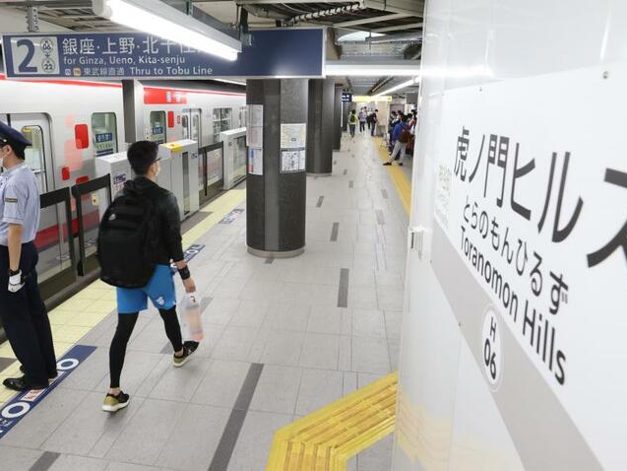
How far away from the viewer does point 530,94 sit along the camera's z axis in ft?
3.02

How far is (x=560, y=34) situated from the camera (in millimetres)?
832

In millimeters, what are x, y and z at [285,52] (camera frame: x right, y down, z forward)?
(-254, -1663, 4873)

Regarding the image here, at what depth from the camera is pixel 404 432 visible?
2.37m

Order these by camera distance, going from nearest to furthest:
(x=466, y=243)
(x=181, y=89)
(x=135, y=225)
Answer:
(x=466, y=243), (x=135, y=225), (x=181, y=89)

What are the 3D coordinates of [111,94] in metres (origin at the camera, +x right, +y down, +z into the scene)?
(-2.76, -1.94, 7.18)

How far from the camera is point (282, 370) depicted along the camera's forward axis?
3.96m

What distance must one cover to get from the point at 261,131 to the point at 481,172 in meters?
5.47

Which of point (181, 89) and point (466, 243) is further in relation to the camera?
point (181, 89)

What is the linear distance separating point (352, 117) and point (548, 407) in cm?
2963

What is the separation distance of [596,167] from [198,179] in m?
9.09

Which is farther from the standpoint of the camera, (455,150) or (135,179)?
(135,179)

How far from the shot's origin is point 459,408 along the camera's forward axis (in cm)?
136

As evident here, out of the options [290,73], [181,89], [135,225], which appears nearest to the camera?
[135,225]

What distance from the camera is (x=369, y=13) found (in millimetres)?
6089

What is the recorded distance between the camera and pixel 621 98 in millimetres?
629

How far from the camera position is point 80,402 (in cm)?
342

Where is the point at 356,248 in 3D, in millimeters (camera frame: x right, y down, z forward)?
(579, 179, 7296)

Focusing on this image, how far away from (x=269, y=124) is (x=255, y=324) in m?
2.71

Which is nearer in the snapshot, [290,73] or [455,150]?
[455,150]

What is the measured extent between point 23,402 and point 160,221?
1.52m

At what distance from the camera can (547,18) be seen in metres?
0.88

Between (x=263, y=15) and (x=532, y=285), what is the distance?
225 inches
